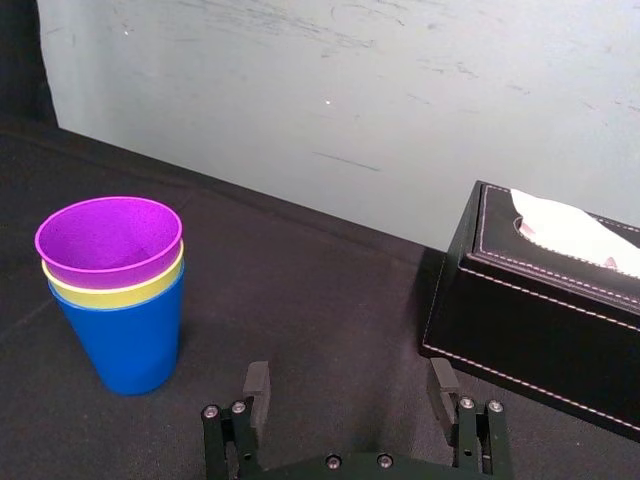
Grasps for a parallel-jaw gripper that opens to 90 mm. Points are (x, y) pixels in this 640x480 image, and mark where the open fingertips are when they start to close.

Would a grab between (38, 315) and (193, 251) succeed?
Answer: Yes

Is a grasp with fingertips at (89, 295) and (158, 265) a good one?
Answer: No

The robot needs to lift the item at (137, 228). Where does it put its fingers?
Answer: [[23, 294], [203, 260]]

